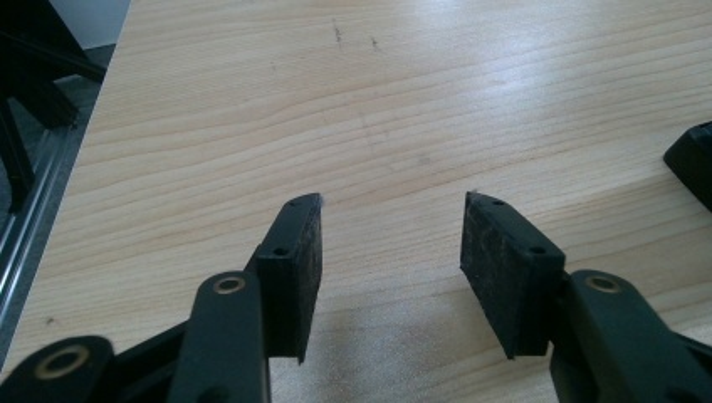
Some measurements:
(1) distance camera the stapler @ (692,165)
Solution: It's roughly 0.141 m from the lens.
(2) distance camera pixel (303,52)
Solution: It's roughly 0.226 m from the lens.
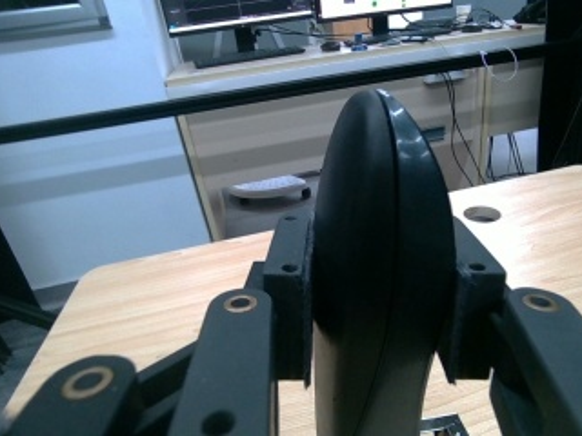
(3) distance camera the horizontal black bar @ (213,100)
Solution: It's roughly 1.102 m from the lens.
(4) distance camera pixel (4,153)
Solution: It's roughly 1.322 m from the lens.
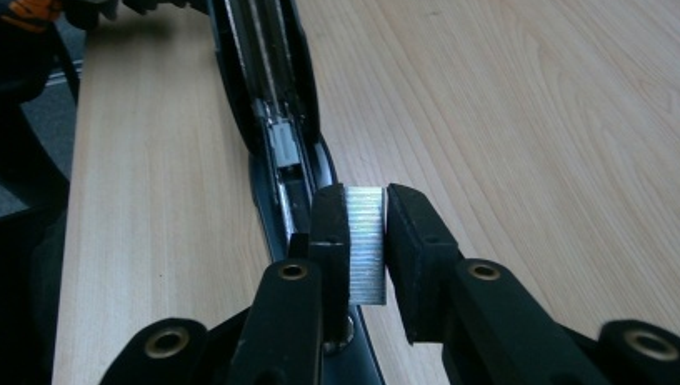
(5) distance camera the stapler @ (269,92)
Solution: It's roughly 0.200 m from the lens.
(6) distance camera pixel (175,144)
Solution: It's roughly 0.253 m from the lens.
